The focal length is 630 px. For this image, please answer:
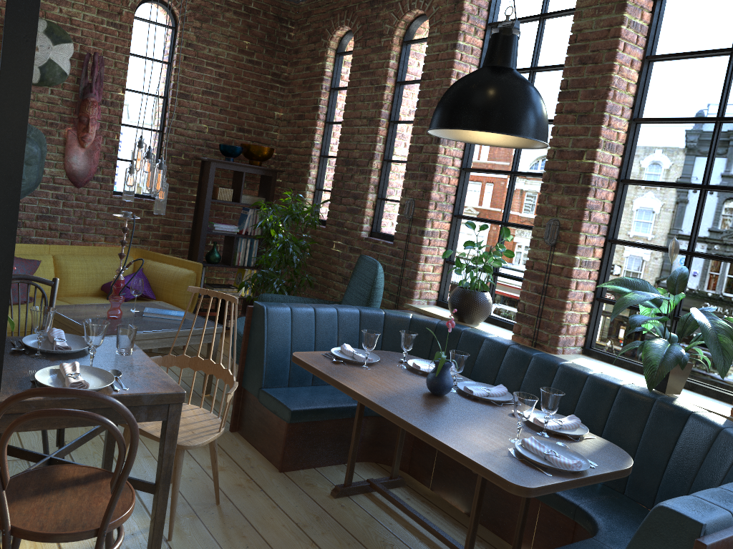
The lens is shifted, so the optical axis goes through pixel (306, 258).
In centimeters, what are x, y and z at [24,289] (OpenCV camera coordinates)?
(-206, 23, 461)

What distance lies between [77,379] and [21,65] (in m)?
1.39

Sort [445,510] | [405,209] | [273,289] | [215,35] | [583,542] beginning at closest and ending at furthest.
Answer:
[583,542], [445,510], [405,209], [273,289], [215,35]

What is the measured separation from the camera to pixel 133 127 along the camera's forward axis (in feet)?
18.7

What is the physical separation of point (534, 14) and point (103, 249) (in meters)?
3.88

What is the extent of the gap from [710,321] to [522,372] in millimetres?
978

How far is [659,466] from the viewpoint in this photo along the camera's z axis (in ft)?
9.16

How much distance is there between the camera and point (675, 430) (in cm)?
278

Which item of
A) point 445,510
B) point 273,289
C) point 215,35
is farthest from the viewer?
point 215,35

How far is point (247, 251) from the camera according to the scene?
6.07 m

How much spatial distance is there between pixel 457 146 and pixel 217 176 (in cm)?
250

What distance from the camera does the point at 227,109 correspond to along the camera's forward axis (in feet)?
19.8

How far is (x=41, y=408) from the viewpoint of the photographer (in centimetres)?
206

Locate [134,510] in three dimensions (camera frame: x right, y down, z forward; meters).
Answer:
(-0.77, 1.13, 2.82)

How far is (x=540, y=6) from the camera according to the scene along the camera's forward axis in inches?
163

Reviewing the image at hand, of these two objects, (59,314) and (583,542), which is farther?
(59,314)

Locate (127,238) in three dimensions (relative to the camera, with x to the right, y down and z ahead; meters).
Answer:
(-1.63, -0.18, 5.73)

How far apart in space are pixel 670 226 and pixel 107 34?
4.49 m

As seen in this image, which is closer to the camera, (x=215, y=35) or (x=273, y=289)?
(x=273, y=289)

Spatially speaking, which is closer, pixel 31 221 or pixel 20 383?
pixel 20 383

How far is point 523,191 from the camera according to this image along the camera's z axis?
4.15 m

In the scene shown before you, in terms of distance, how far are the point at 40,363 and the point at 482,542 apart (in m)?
2.16

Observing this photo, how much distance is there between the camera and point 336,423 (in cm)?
355
